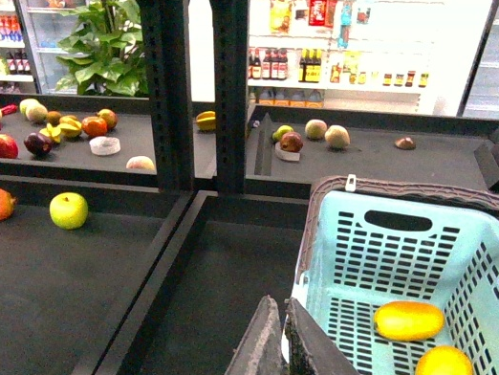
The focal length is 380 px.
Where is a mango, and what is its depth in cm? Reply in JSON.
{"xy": [401, 319], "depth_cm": 58.9}
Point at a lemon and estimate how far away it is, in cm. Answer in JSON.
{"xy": [444, 369], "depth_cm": 50.1}
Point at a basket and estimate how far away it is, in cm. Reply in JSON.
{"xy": [374, 252], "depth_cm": 66.0}
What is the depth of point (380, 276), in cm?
67.8
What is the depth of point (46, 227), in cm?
89.7
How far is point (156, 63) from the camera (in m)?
0.778
